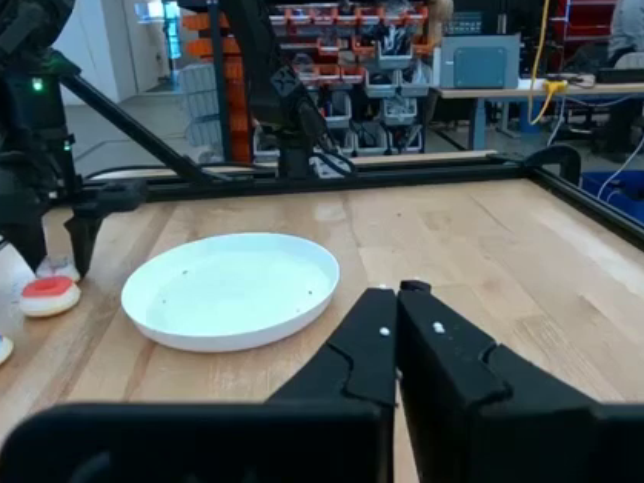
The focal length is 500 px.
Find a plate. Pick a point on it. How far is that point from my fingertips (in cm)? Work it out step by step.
Where the fingertips would meet: pixel (393, 298), depth ≈ 10.9 cm
Plate: pixel (231, 289), depth ≈ 47.4 cm
Forward = object depth − fingertip depth = 47.4 − 10.9 = 36.5 cm
Right of the fingertips ≈ -11.9 cm
Down from the fingertips ≈ 5.4 cm
Total distance = √(forward² + right² + down²) = √(36.5² + (-11.9)² + 5.4²) = 38.8 cm
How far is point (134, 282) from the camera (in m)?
0.460
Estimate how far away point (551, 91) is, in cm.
227.2
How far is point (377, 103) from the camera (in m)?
2.396
